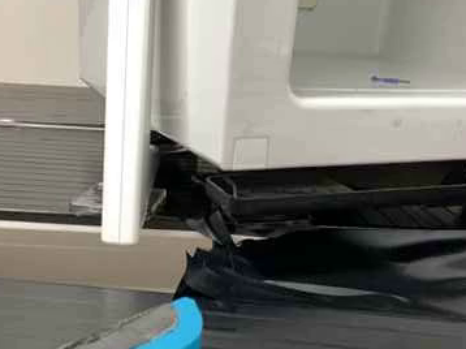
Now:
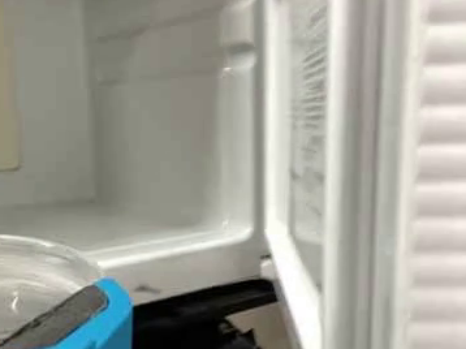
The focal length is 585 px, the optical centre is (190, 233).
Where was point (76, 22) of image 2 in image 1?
out of view
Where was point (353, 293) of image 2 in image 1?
out of view
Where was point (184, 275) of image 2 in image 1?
out of view
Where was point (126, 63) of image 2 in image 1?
out of view
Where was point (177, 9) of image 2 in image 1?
out of view
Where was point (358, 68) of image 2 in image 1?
out of view
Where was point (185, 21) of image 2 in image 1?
out of view
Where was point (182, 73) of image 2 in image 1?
out of view
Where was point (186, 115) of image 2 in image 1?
out of view
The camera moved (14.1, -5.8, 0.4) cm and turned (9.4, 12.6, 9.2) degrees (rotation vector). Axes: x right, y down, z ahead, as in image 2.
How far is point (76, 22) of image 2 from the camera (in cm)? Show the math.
Same point in image 1: out of view, so can't triangulate
Estimated depth ~ 64.3 cm
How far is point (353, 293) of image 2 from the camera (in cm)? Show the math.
Same point in image 1: out of view, so can't triangulate
Estimated depth ~ 16.4 cm
